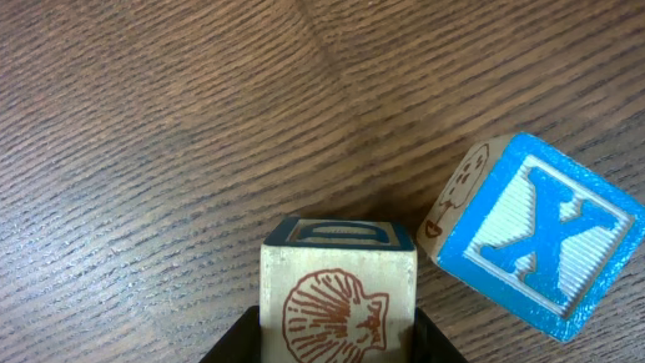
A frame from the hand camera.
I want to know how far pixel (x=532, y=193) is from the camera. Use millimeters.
~73 mm
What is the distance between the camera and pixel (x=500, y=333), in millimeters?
~103 mm
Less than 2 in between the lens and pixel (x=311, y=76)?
no
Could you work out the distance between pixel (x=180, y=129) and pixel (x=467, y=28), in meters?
~0.08 m
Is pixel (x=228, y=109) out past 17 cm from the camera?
no
